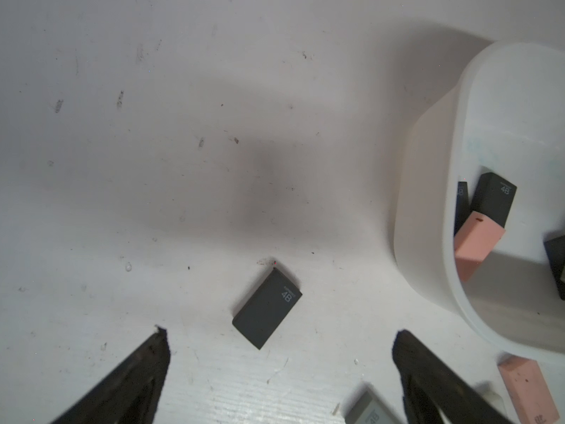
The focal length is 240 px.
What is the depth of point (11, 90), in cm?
16.2
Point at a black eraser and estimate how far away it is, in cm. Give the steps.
Pixel: (267, 309)
Edges: (252, 293), (284, 318)
Span in pixels = √((284 − 252)² + (318 − 293)²) = 41 px
Real span ≈ 2.7 cm
Depth = focal length × real span / span in pixels = 240 × 2.7 / 41 = 15.8 cm
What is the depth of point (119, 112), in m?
0.17
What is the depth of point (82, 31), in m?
0.17
